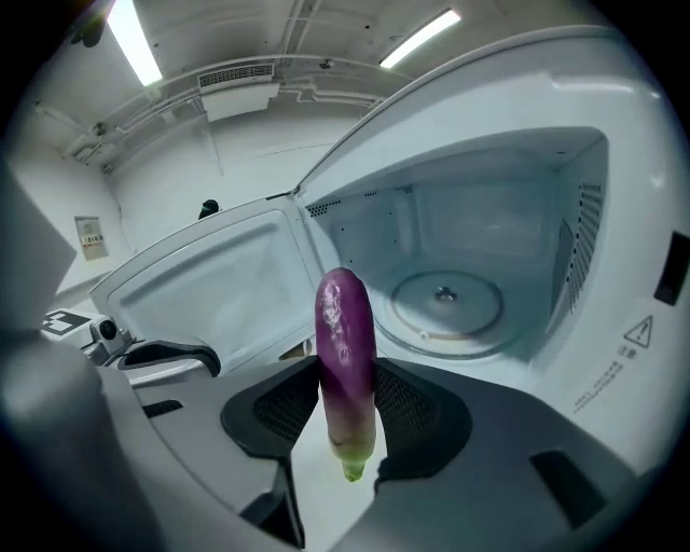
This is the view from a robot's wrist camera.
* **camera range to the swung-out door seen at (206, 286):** 182 millimeters
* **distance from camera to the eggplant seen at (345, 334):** 96 millimeters
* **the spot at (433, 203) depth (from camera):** 316 millimeters
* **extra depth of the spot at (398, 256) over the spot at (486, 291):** 169 millimeters
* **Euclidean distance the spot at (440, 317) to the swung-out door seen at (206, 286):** 320 millimeters
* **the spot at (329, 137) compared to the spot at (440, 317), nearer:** the spot at (440, 317)
